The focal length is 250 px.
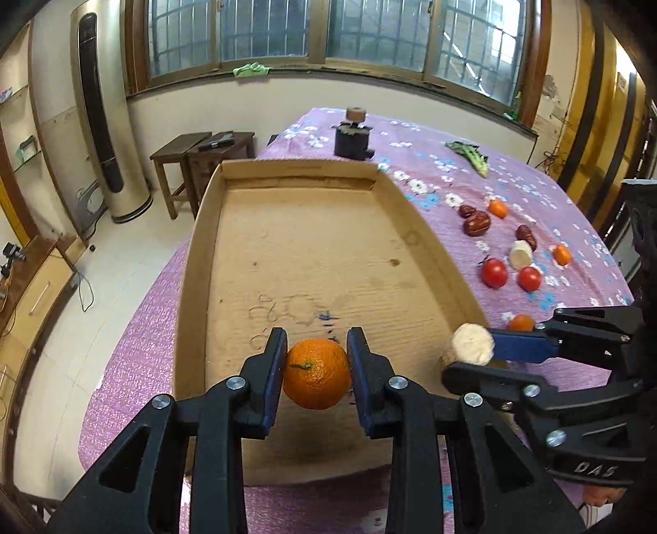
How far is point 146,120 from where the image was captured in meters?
1.283

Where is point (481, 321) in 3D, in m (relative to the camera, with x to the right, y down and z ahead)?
(0.128, 0.040, 0.163)

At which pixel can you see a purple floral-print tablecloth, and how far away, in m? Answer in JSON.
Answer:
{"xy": [472, 173], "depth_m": 0.439}

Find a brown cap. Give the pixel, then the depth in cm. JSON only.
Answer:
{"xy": [355, 115], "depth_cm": 35.4}

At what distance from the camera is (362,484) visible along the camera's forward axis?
10.7 cm

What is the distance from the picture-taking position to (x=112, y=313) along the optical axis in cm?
97.3

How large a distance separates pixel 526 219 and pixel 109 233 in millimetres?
2138

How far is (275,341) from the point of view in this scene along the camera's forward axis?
0.350 ft

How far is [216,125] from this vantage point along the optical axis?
1.323m

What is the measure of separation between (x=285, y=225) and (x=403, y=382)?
0.666 ft

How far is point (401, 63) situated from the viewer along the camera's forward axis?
1051mm

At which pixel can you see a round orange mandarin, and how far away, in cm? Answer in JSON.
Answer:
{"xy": [316, 373], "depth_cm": 10.5}

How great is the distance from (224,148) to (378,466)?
1.382m

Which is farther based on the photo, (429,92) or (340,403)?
(429,92)

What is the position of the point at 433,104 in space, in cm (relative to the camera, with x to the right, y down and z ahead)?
(63.5, -89.2, 104.7)

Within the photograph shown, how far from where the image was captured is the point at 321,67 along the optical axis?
41.11 inches

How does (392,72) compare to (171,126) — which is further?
(171,126)

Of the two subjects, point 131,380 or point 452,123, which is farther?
point 452,123

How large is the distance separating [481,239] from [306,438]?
0.306 meters

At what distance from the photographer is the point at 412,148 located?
1.593ft
